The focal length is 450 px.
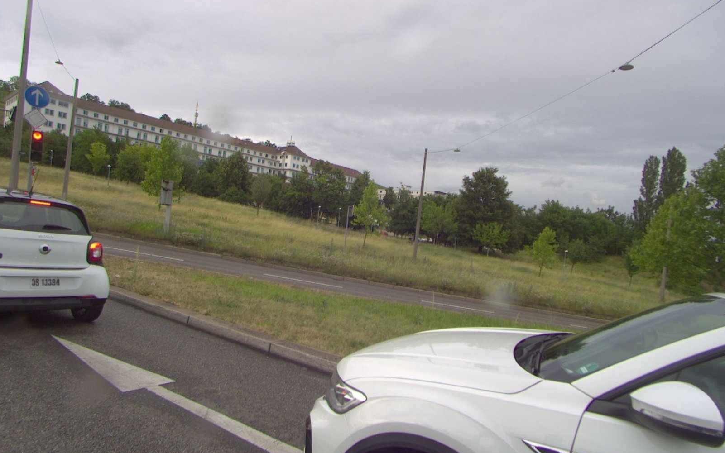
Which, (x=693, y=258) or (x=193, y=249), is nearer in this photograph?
(x=193, y=249)

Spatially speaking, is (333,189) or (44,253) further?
(333,189)

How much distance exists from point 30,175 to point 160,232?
50.1m

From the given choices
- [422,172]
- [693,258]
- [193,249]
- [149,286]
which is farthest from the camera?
[422,172]

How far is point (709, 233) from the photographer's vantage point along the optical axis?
26620 mm

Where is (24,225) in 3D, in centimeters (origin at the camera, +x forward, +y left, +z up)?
(559, 429, 2)

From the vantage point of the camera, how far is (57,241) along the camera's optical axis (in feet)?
16.5

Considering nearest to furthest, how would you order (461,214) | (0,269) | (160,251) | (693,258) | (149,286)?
1. (0,269)
2. (149,286)
3. (160,251)
4. (693,258)
5. (461,214)

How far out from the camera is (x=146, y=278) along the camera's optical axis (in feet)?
31.7

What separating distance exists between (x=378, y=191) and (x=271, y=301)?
122ft

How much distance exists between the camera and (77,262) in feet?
17.1

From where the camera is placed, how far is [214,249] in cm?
2062

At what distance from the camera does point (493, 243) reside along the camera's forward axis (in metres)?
68.9

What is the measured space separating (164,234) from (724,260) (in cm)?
2965

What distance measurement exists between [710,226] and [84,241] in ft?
100

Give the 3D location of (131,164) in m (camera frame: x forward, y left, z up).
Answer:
(74.49, 38.87, 9.94)

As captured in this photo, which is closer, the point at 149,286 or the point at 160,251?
the point at 149,286

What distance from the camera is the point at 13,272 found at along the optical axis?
4653mm

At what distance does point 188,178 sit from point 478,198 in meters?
46.1

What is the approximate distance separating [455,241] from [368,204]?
32875 mm

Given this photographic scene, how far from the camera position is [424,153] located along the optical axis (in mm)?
43085

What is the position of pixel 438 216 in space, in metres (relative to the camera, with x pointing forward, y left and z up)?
(68.39, -11.52, 1.40)

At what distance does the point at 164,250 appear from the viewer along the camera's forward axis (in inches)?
751
